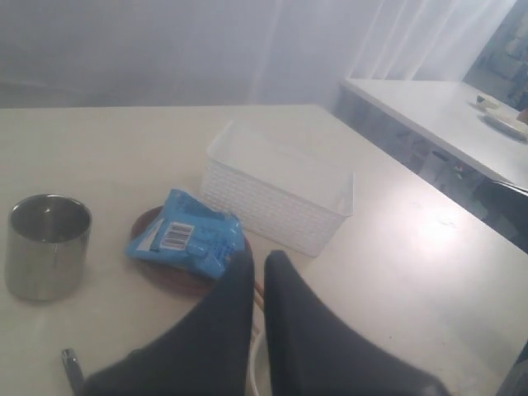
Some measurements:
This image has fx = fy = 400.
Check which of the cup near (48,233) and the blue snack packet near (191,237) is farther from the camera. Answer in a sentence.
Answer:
When the cup near (48,233) and the blue snack packet near (191,237) are compared by camera distance, the farther is the blue snack packet.
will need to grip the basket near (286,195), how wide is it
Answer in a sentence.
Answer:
The basket near (286,195) measures 19.4 cm across.
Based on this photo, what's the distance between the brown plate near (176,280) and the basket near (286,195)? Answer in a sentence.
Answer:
The actual distance between the brown plate near (176,280) and the basket near (286,195) is close to 17.8 cm.
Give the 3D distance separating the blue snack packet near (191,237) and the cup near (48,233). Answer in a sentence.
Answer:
The distance of the blue snack packet near (191,237) from the cup near (48,233) is about 14.0 cm.
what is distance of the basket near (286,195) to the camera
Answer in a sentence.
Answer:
From the lens, the basket near (286,195) is about 53.6 cm away.
